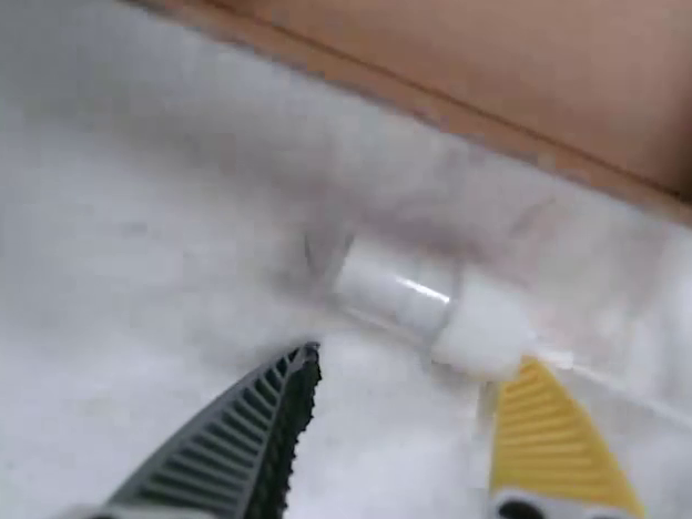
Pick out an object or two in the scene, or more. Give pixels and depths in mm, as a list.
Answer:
- box wall (520,58): 112 mm

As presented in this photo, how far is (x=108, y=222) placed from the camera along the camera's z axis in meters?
0.124

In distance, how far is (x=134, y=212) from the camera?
12.3 centimetres

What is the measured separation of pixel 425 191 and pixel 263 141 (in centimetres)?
4.1

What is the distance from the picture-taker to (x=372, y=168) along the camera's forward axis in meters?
0.121

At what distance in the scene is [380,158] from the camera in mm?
120

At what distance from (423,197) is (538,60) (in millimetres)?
39

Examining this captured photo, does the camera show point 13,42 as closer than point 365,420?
Yes

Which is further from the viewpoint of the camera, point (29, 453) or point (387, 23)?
point (29, 453)

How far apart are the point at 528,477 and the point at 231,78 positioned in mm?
100

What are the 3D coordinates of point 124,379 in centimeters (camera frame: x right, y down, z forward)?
(-6.1, 3.3, 13.8)

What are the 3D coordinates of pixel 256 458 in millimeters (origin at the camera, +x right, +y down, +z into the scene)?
(-16, 35, 89)

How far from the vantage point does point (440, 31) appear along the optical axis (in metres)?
0.110

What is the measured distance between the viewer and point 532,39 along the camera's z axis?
0.362 feet

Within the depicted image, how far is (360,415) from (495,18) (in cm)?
10.6

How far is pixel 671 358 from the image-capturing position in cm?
13.3

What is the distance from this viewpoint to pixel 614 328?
0.437 ft
